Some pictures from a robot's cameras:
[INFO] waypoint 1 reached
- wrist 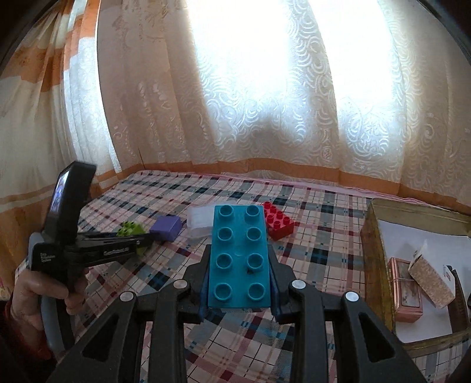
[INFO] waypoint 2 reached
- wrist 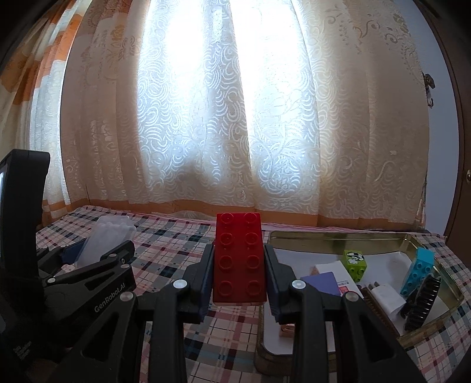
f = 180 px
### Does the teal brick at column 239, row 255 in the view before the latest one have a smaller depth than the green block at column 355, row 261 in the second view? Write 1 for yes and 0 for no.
1

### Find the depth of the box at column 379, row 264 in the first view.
Approximately 12.3 centimeters

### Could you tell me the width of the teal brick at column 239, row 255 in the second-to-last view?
Approximately 3.1 centimeters

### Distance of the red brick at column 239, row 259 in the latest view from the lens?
Approximately 10.5 centimeters

